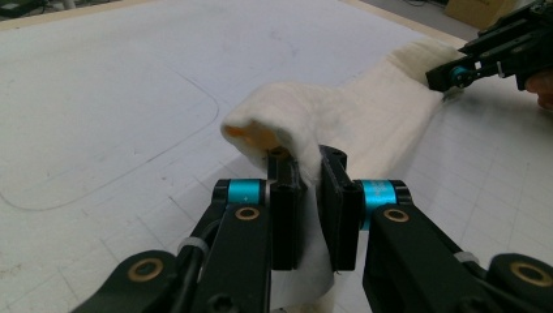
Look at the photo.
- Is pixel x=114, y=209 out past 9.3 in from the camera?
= no
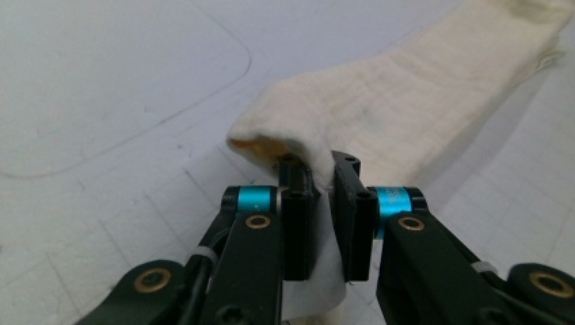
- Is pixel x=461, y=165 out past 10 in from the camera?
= no
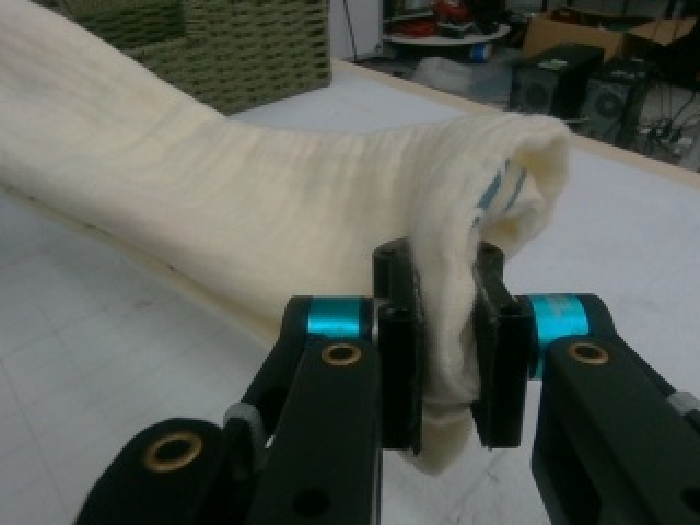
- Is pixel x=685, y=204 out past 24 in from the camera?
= no
